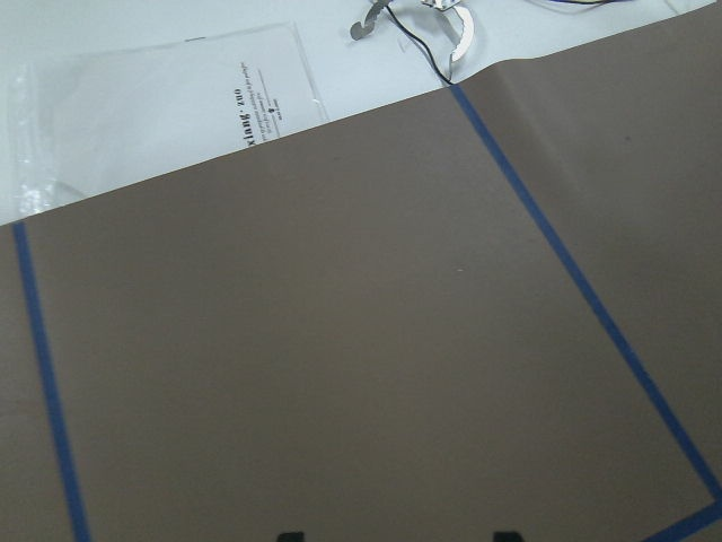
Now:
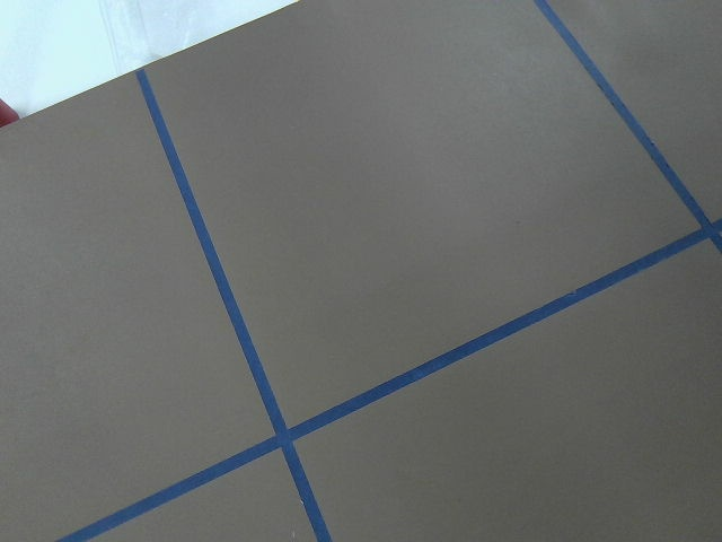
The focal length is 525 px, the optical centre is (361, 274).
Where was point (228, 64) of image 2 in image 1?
[206, 215]
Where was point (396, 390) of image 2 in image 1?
out of view
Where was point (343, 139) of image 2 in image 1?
[338, 315]
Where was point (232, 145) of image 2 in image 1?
[205, 317]
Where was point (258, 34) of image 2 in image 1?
[243, 180]
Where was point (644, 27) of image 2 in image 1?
[684, 190]
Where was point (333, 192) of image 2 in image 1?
[324, 384]
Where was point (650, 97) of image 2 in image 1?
[697, 276]
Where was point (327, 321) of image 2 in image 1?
out of view
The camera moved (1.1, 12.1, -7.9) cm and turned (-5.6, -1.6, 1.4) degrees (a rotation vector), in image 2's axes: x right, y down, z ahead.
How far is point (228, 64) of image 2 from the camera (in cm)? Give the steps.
Same point in image 1: (206, 215)
Lens distortion: small
Without the rotation = (206, 215) rotated by (5.6, 1.6, -1.4) degrees = (218, 167)
Shift in y = 167 - 64 = 103 px
Pixels from centre = 167 - 274 = -107 px
Depth = (focal length * move down - pixels from centre * move ahead) / shift = (525 * 12.1 - (-107) * (-7.9)) / 103 = (6352.5 - 845.3) / 103 = 5507.2 / 103 = 53.5 cm
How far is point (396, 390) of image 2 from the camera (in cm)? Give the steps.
Same point in image 1: out of view, so can't triangulate
Depth ≈ 42.9 cm
